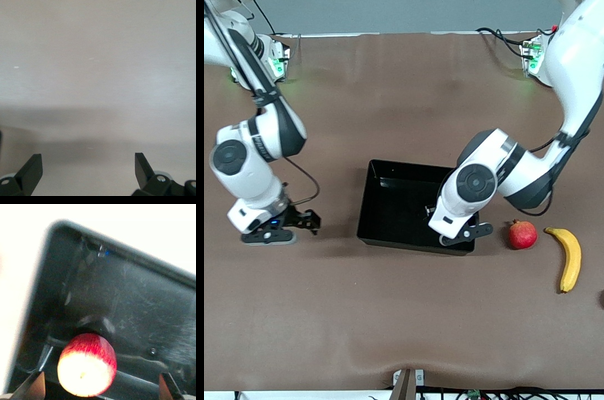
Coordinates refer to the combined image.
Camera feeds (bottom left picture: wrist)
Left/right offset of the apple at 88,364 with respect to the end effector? Left: 2.0 cm
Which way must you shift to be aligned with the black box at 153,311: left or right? Right
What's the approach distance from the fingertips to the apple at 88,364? Around 5.9 cm
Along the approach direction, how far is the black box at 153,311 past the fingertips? Around 11.2 cm
